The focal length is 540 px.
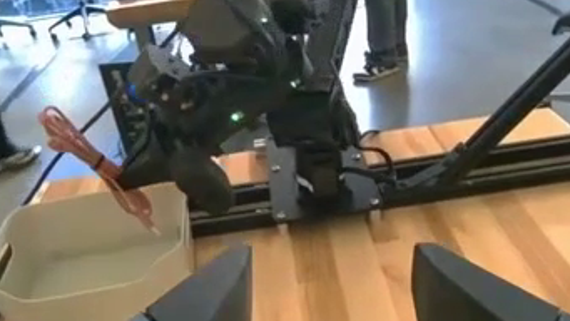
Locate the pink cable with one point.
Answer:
(96, 164)

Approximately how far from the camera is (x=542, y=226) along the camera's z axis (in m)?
0.572

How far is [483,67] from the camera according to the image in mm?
2973

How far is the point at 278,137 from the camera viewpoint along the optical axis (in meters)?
0.594

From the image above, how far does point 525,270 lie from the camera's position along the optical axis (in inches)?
20.53

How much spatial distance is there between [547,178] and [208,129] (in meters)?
0.418

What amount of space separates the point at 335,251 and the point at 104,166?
0.252 meters

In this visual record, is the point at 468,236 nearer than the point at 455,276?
No

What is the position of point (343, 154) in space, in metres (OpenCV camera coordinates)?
(0.071, -0.007, 0.666)

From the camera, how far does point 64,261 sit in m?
0.621

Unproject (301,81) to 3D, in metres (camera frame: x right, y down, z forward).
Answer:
(0.014, -0.068, 0.471)

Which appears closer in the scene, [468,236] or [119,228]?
[468,236]

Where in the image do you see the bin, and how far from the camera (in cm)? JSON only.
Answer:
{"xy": [82, 270], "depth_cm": 60.7}

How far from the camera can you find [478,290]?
0.081 metres

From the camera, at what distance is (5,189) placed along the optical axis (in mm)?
2567

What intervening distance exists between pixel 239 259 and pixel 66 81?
380.1 cm

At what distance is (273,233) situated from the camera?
2.046ft

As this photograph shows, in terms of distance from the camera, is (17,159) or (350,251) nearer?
(350,251)

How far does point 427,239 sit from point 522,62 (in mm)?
2721
